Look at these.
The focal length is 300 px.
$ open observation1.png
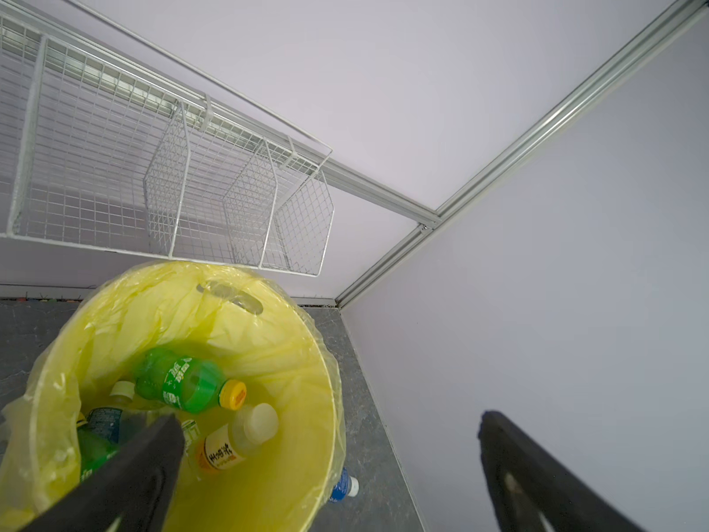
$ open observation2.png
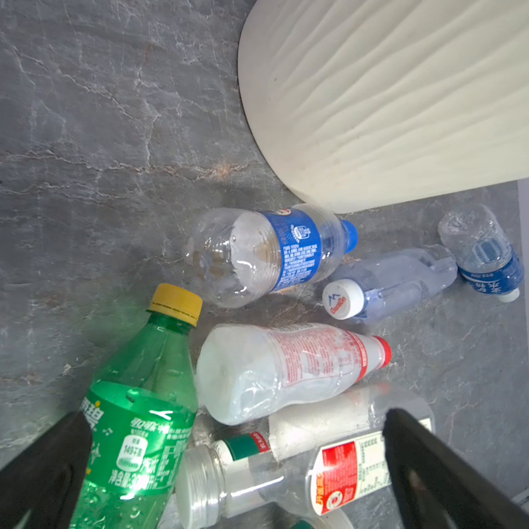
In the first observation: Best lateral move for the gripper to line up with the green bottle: left.
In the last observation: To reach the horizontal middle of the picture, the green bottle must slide right.
